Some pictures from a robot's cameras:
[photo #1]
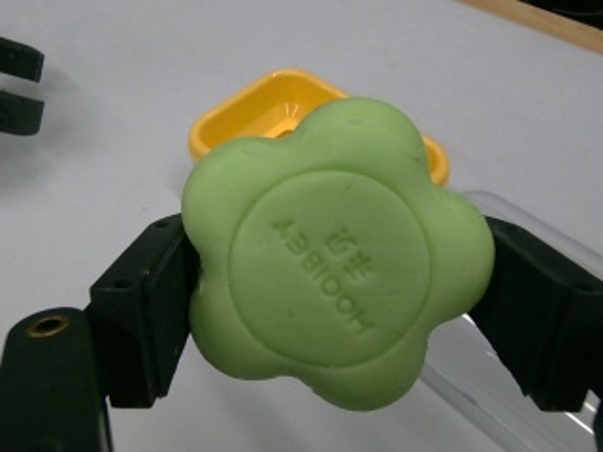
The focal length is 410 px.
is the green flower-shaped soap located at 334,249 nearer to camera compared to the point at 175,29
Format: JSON {"result": true}
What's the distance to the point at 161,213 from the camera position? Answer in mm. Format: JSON {"result_mm": 238}
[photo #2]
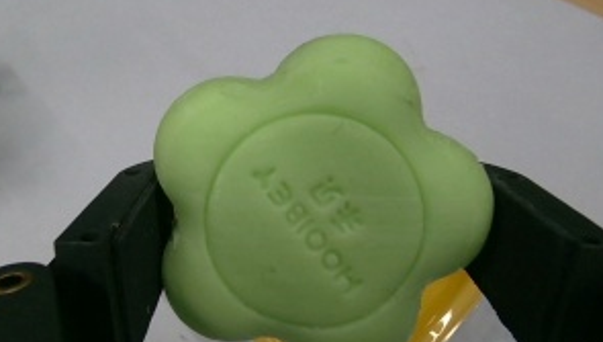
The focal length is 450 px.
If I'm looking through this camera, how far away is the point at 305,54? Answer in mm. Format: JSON {"result_mm": 78}
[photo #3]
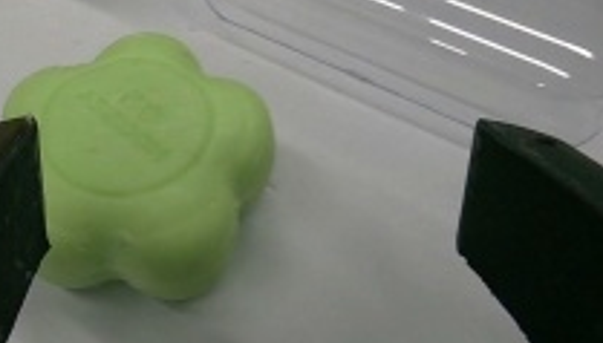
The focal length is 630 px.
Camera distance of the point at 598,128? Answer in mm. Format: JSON {"result_mm": 191}
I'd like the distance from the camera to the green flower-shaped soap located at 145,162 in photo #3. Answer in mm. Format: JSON {"result_mm": 128}
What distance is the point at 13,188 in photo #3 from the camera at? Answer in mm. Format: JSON {"result_mm": 80}
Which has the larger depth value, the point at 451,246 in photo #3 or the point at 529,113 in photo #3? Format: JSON {"result": "point at 529,113 in photo #3"}
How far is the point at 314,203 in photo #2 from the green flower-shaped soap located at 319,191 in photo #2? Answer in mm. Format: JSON {"result_mm": 2}
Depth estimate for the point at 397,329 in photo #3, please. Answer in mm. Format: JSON {"result_mm": 152}
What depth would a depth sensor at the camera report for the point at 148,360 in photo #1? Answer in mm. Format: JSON {"result_mm": 69}
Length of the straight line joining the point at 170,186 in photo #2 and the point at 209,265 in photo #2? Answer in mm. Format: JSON {"result_mm": 15}
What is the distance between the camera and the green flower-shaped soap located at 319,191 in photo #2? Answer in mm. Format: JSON {"result_mm": 73}
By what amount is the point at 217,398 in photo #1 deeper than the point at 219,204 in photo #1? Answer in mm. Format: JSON {"result_mm": 107}
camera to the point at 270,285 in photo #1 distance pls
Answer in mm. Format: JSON {"result_mm": 75}
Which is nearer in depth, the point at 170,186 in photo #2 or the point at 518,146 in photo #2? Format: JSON {"result": "point at 170,186 in photo #2"}
